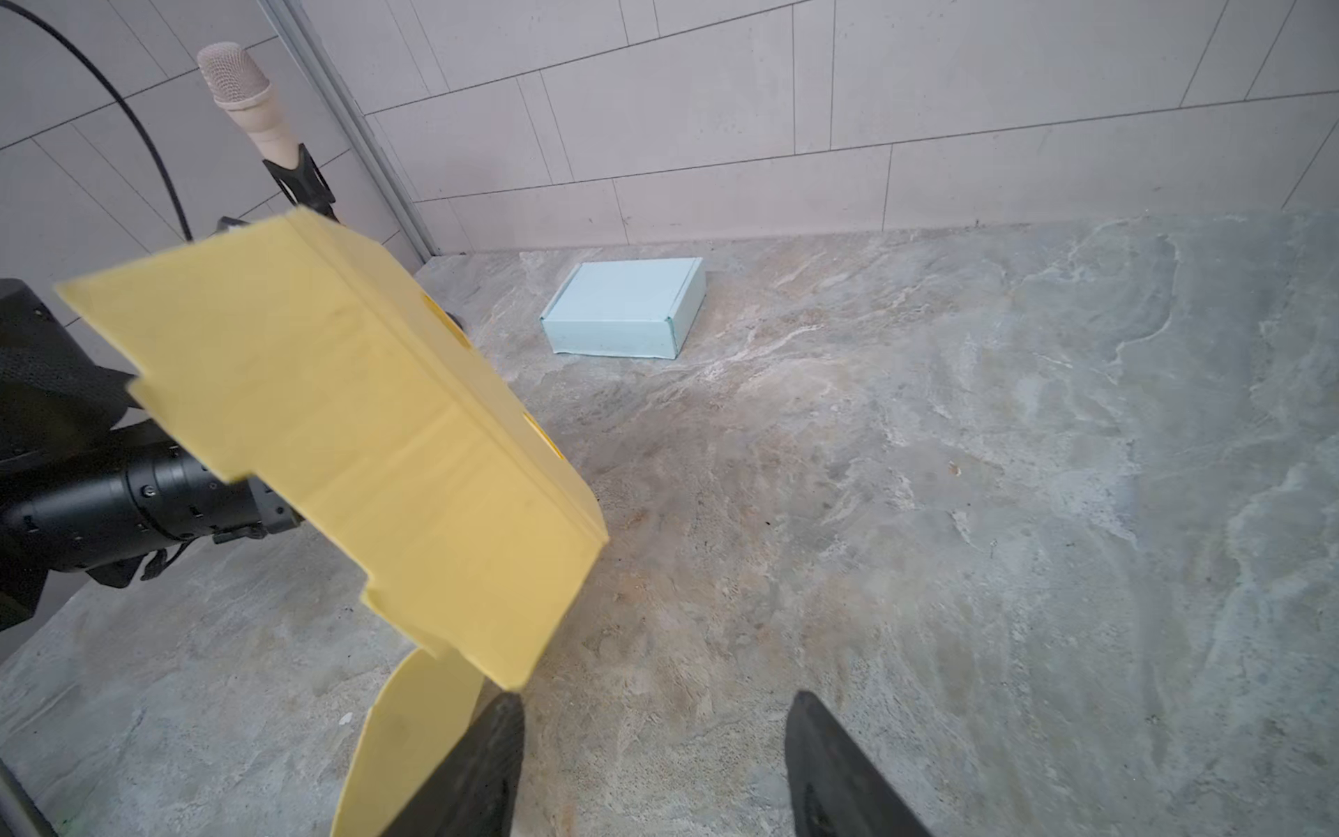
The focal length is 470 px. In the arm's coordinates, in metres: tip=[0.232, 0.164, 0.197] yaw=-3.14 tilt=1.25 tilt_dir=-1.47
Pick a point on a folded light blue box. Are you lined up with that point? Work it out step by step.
Folded light blue box: pixel (622, 307)
Going straight down, the gripper lands: below the image
Gap right in the image ≈ -0.058 m
Gap up in the image ≈ 0.400 m
Image right, in the arm's axes = (cos(yaw), sin(yaw)) = (cos(-3.14), sin(-3.14)) = (-1.000, -0.002)
Image up, in the arm's axes = (-sin(yaw), cos(yaw)) = (0.002, -1.000)
Move = gap right · image right + gap up · image up = -0.058 · (-1.000, -0.002) + 0.400 · (0.002, -1.000) = (0.059, -0.400) m
Goal = tip + move = (0.232, 0.164) + (0.059, -0.400) = (0.291, -0.236) m
Length of the move = √(0.059² + (-0.400)²) = 0.404 m
Lined up (within 0.02 m)? 0.404 ≥ 0.02, so no
